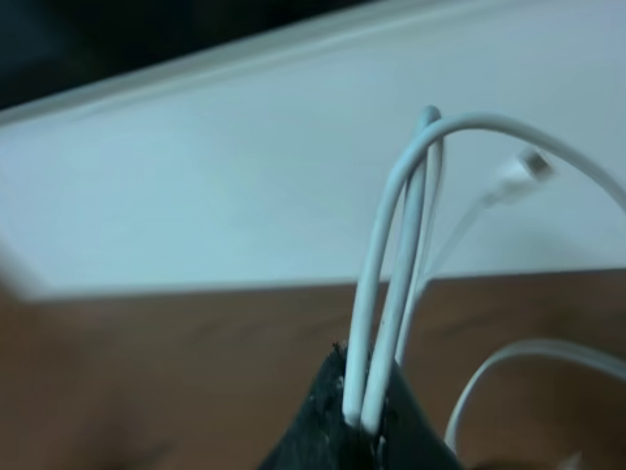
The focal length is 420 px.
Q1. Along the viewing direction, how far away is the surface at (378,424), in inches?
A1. 2.6 inches

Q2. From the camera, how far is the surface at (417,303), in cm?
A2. 59.7 centimetres

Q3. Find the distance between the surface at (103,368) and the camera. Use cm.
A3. 73.4 centimetres

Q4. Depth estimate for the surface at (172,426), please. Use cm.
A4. 59.1 centimetres

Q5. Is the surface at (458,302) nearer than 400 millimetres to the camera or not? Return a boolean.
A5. false

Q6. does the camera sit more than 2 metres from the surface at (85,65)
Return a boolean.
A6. false

